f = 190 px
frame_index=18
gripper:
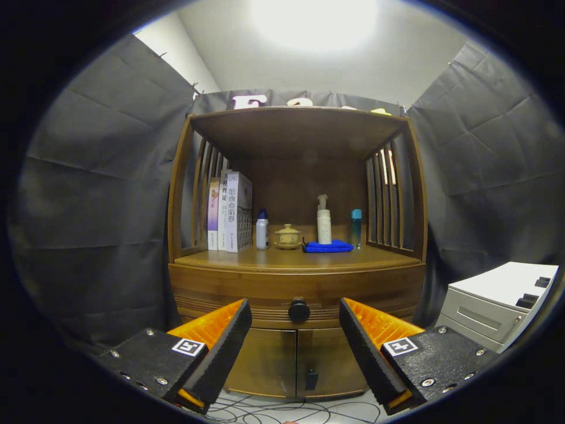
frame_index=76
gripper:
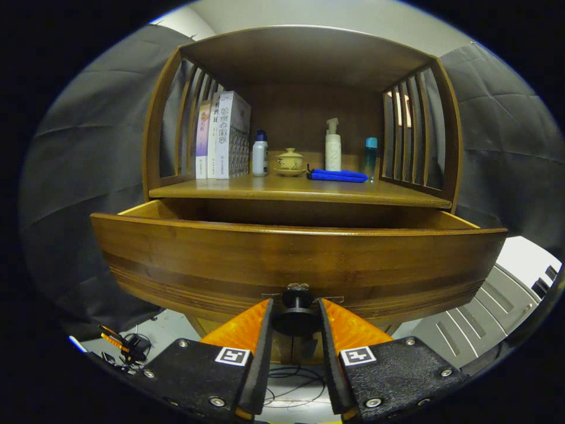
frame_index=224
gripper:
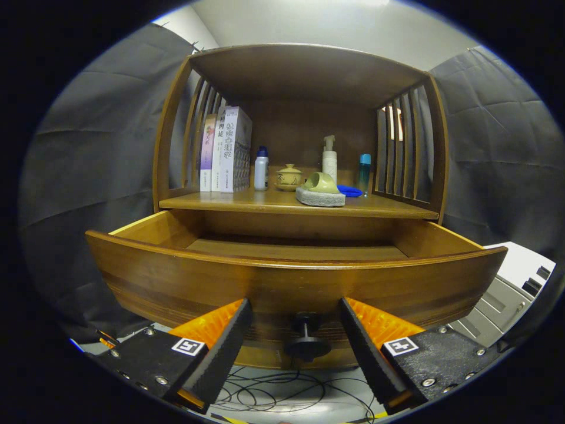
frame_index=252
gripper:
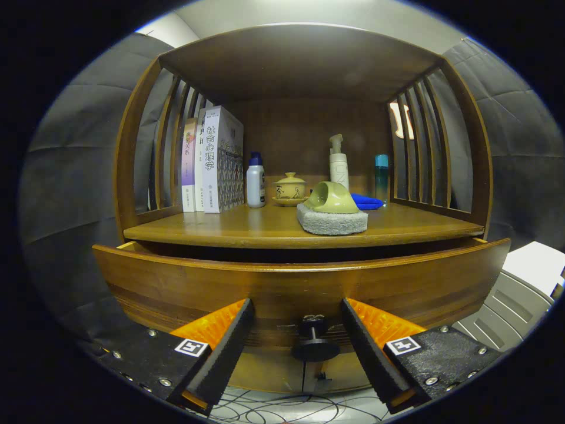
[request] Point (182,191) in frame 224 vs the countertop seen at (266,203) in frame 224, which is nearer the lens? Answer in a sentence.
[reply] Of the two, point (182,191) in frame 224 and the countertop seen at (266,203) in frame 224, the one nearest the camera is the countertop seen at (266,203) in frame 224.
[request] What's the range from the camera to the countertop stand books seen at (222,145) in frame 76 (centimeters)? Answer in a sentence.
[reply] The countertop stand books seen at (222,145) in frame 76 has a depth from the camera of 39.6 centimeters.
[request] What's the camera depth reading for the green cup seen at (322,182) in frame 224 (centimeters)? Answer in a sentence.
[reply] From the lens, the green cup seen at (322,182) in frame 224 is about 31.1 centimeters away.
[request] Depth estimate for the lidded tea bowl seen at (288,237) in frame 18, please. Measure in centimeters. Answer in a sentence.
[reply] Seen from the camera, the lidded tea bowl seen at (288,237) in frame 18 lies at a depth of 56.6 centimeters.
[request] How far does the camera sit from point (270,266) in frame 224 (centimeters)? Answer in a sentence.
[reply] Seen from the camera, point (270,266) in frame 224 lies at a depth of 13.0 centimeters.
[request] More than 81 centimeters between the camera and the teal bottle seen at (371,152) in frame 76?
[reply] no
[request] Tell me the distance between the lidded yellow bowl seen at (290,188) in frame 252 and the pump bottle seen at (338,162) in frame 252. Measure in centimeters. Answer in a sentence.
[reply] Going straight from the lidded yellow bowl seen at (290,188) in frame 252 to the pump bottle seen at (338,162) in frame 252 covers 13.9 centimeters.
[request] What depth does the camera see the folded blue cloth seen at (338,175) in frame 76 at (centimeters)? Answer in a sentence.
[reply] Seen from the camera, the folded blue cloth seen at (338,175) in frame 76 lies at a depth of 42.8 centimeters.
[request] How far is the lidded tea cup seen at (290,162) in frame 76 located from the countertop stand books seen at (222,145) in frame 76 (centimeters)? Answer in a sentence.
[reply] The segment joining the lidded tea cup seen at (290,162) in frame 76 and the countertop stand books seen at (222,145) in frame 76 has a length of 17.2 centimeters.
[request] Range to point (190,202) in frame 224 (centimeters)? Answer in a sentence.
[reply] The estimated depth of point (190,202) in frame 224 from the camera is 30.5 centimeters.
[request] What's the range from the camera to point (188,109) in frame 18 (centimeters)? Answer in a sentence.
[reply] From the look of it, point (188,109) in frame 18 is 113.3 centimeters from the camera.
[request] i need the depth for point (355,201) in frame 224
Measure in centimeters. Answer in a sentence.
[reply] Looking through the camera, point (355,201) in frame 224 is about 39.8 centimeters away.
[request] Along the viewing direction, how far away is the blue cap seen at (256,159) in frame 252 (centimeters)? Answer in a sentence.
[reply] From the lens, the blue cap seen at (256,159) in frame 252 is about 40.6 centimeters away.
